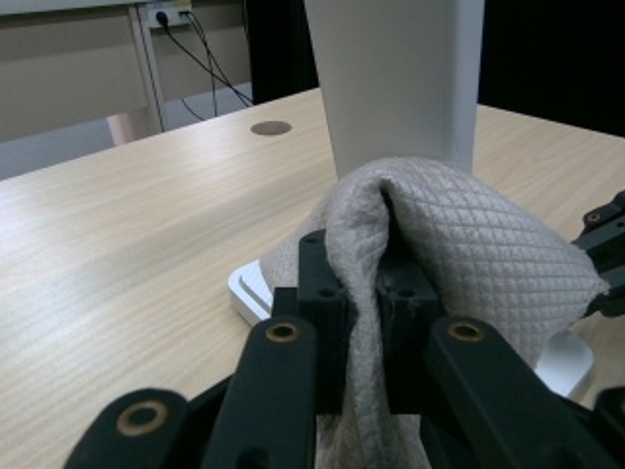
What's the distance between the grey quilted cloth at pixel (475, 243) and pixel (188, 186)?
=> Just about 0.344 metres.
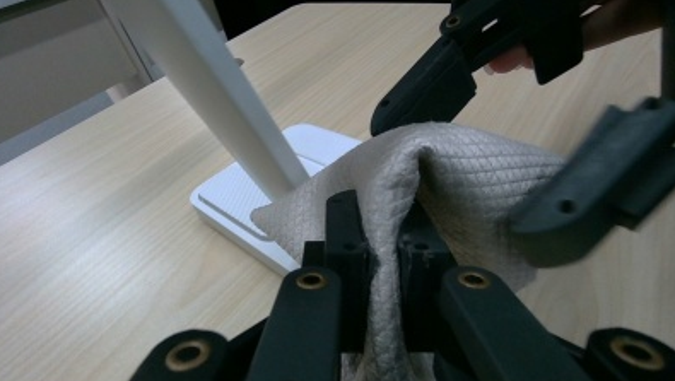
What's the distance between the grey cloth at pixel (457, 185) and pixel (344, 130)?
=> Just about 0.252 metres.
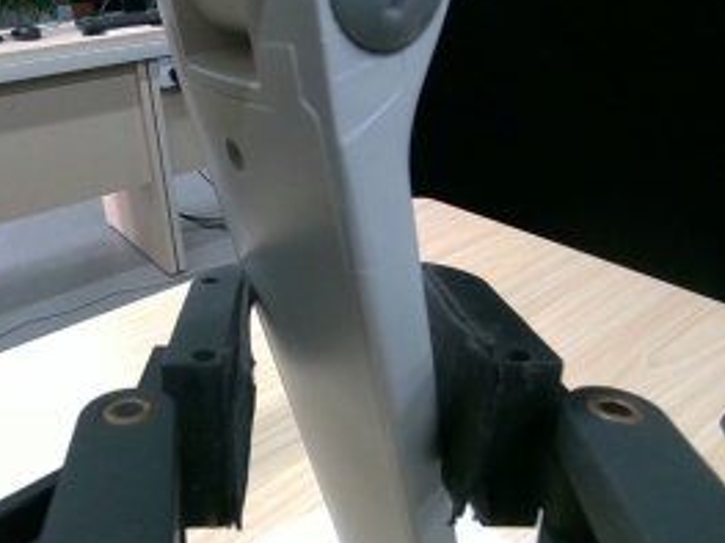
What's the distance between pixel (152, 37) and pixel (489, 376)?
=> Just about 1.721 metres.
